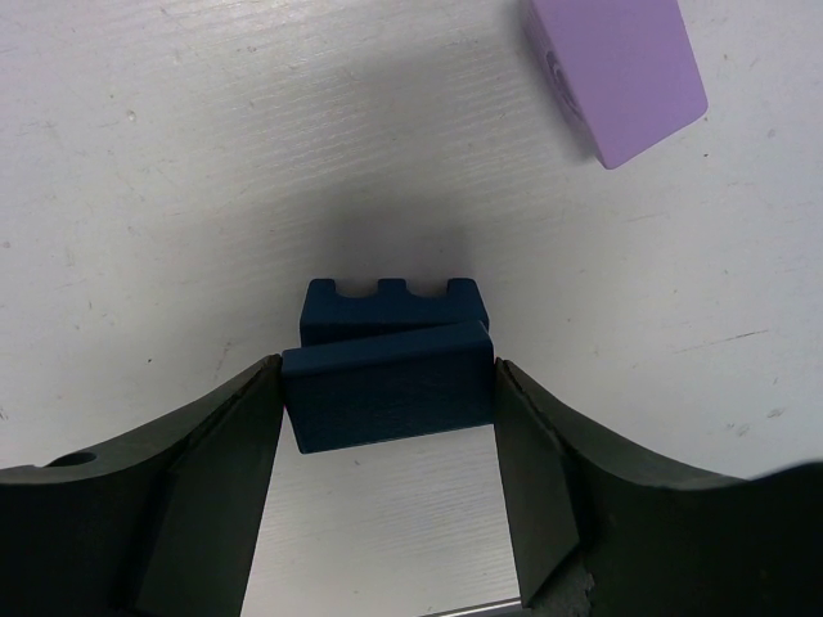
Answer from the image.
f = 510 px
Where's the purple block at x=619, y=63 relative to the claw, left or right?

Right.

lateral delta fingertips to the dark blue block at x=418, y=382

It's 8mm right.

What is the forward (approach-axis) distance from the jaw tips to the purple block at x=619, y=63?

About 47mm along the axis.

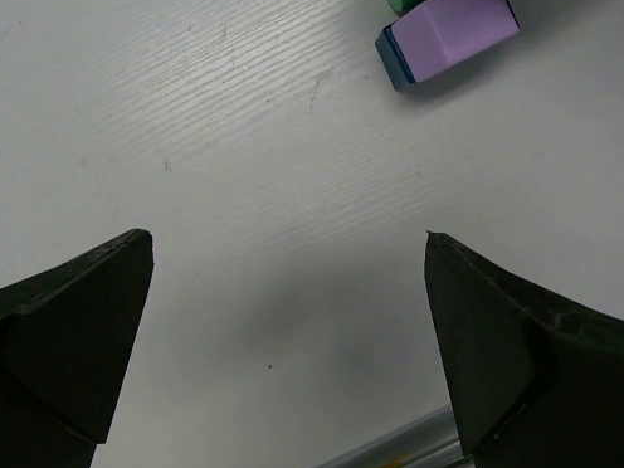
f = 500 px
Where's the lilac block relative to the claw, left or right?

Right.

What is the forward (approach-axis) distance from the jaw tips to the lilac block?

About 105mm along the axis.

